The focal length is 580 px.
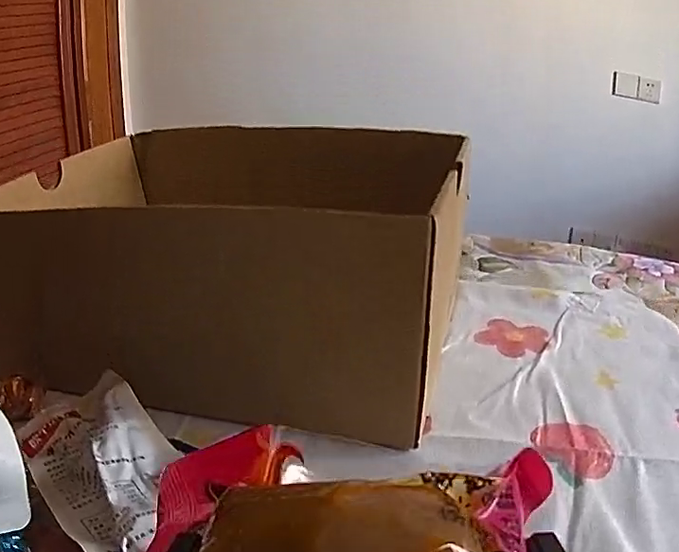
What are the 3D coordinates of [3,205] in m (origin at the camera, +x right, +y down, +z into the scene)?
(-0.215, -0.055, 0.331)

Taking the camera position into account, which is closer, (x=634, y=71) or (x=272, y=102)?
(x=634, y=71)

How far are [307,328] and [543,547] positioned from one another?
0.543 ft

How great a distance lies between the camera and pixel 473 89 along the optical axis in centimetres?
176.1

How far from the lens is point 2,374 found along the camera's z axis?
315 mm

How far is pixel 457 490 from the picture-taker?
0.092 m

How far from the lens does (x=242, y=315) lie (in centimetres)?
25.0

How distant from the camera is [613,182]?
1733mm

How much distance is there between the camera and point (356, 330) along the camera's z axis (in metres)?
0.238

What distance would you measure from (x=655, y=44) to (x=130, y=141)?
5.520 feet

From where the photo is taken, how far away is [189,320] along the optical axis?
0.259 metres

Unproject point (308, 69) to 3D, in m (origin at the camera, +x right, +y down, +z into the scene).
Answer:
(-0.108, -0.701, 1.882)

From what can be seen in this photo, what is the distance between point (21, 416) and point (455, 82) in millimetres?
1736

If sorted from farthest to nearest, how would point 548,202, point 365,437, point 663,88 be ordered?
point 548,202 > point 663,88 > point 365,437

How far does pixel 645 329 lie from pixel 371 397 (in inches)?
9.27

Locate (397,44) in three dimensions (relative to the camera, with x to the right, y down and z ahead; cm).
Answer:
(17.4, -75.2, 177.1)

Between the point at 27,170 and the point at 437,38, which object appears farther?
the point at 437,38

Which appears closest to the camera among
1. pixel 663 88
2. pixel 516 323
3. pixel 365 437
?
pixel 365 437

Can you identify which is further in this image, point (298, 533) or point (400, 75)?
point (400, 75)

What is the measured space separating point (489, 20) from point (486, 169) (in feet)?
1.621

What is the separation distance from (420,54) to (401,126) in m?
0.252

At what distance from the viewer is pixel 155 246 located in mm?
247

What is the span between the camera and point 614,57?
159.0 centimetres
